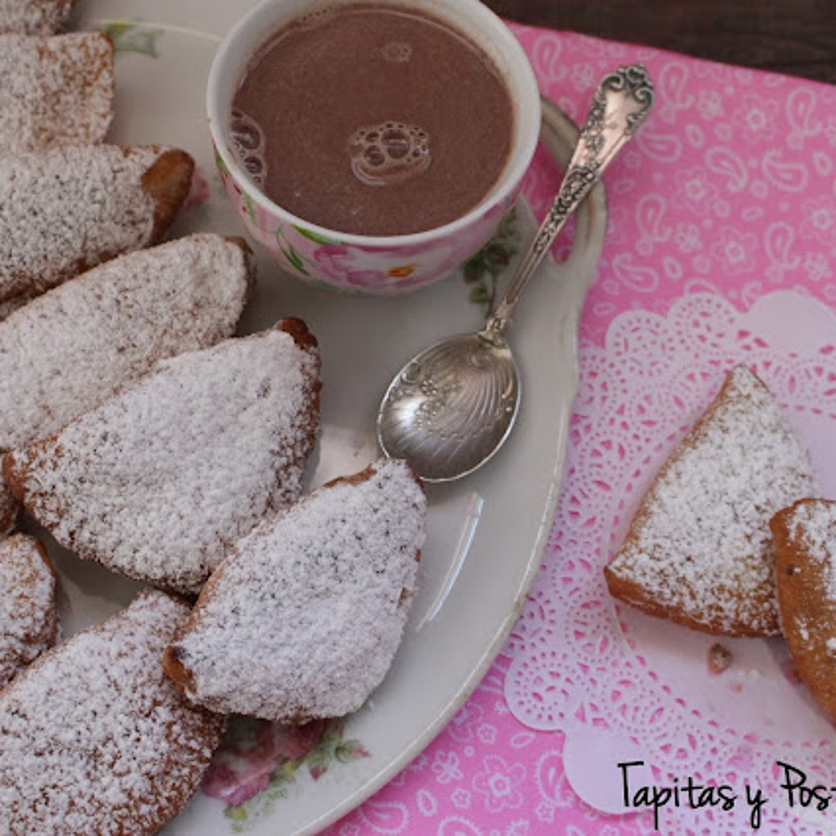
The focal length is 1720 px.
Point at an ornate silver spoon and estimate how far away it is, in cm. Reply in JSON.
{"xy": [479, 364], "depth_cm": 46.4}
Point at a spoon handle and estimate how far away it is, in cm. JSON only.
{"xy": [581, 173], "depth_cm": 48.1}
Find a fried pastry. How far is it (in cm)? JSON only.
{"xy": [20, 228], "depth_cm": 46.1}
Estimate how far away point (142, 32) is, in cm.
50.2
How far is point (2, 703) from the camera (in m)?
0.41
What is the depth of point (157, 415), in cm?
43.4
